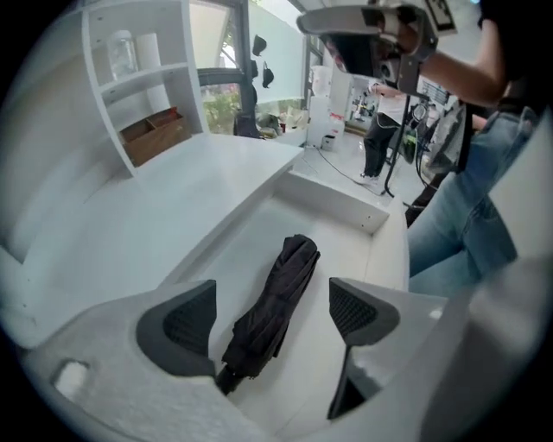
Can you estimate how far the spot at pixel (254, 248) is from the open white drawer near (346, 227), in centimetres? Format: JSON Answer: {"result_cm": 21.6}
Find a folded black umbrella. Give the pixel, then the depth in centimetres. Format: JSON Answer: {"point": [272, 306], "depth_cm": 14.8}
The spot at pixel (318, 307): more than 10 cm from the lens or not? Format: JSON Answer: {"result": true}
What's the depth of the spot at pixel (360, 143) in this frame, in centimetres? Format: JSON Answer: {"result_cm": 222.4}
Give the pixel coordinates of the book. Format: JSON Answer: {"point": null}
